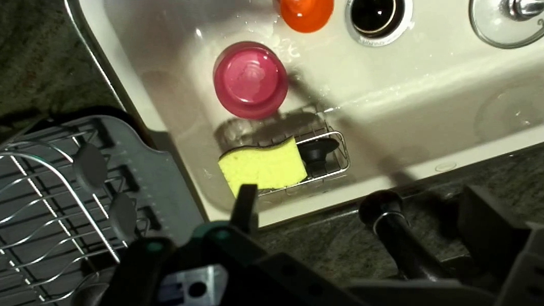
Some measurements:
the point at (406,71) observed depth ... 65.8 cm.
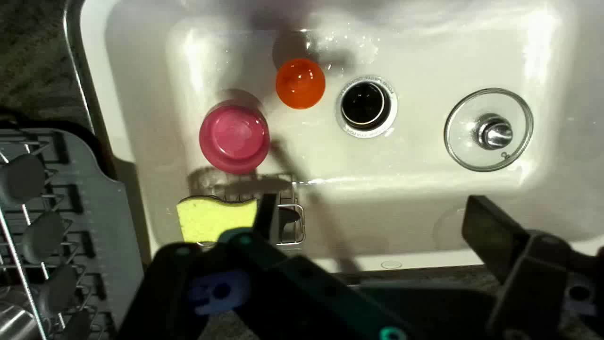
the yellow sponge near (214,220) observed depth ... 50.5 cm.
